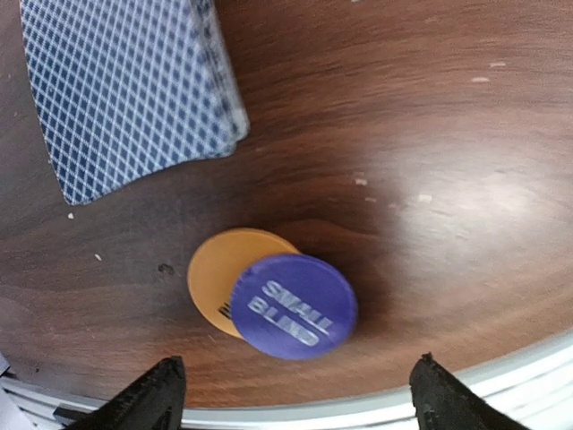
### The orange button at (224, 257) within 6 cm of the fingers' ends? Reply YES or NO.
YES.

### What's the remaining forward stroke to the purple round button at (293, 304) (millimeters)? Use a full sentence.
Projected onto the approach axis, the distance from the fingertips to the purple round button at (293, 304) comes to 19 mm.

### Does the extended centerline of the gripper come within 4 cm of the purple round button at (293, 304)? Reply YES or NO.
YES.

